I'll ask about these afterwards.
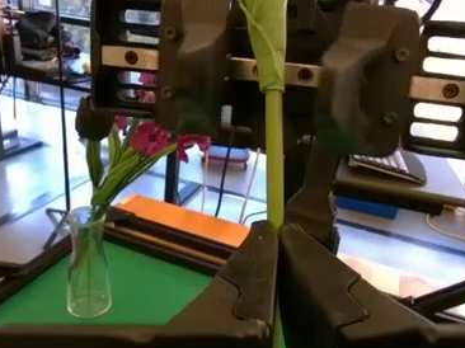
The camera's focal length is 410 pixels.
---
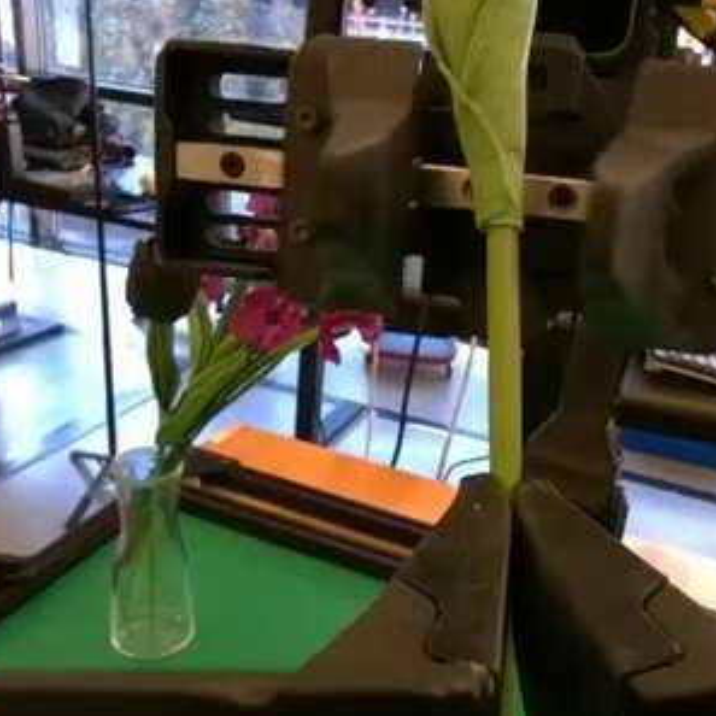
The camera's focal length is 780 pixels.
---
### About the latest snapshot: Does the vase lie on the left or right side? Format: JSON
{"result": "left"}

